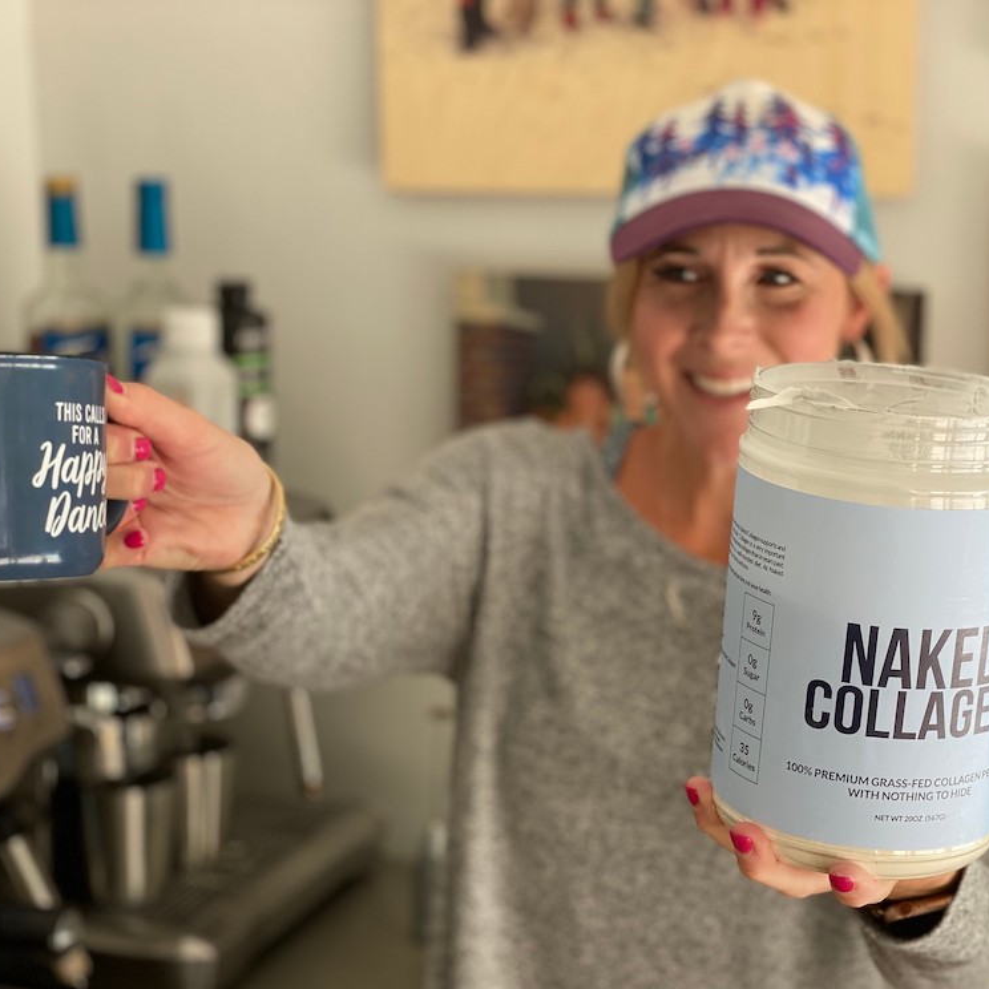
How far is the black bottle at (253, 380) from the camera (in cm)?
127.1
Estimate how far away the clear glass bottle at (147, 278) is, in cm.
134.1
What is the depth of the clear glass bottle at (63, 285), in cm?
130.6
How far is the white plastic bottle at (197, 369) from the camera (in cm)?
122.2
